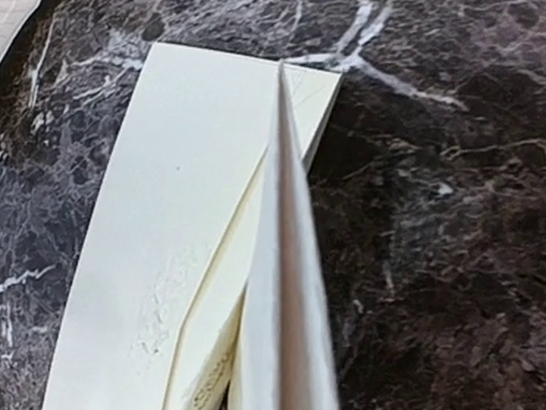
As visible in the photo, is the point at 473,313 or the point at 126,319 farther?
the point at 126,319

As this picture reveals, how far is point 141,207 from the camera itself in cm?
21.9

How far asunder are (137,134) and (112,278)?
68 mm

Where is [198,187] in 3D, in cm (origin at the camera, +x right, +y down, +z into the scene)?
(-3.0, -0.7, 20.1)

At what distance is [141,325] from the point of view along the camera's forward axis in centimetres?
20.8

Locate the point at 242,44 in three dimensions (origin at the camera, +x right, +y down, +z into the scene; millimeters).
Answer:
(-12, -66, 202)

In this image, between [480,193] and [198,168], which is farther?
[198,168]

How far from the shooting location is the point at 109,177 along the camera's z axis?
0.238m

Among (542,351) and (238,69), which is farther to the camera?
(238,69)

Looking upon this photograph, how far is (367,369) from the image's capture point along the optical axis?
0.491 ft

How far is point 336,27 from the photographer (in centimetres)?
17.7

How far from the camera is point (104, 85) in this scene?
0.256 metres

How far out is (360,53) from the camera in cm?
17.0

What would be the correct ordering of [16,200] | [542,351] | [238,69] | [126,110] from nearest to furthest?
[542,351], [238,69], [126,110], [16,200]

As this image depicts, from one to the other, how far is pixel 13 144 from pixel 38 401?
0.559ft

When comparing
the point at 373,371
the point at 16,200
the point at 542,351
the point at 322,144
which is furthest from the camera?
the point at 16,200

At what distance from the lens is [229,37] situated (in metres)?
0.207

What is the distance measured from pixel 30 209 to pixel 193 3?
158mm

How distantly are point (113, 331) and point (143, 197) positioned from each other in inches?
2.49

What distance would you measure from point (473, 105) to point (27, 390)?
27.6 cm

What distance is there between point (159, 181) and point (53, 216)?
9.1 cm

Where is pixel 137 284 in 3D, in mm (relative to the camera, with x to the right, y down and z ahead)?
(-60, 35, 214)

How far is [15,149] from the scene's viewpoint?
30.9 cm
